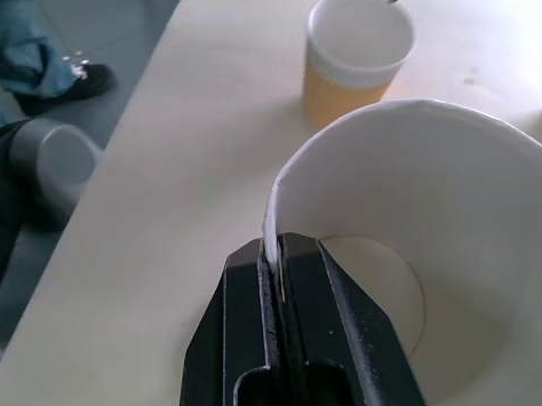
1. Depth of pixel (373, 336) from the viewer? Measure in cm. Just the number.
6
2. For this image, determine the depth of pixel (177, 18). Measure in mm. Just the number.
434
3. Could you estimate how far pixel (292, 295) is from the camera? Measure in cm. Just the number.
7
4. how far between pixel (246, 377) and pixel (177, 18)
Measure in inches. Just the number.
17
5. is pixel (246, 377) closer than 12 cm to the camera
Yes
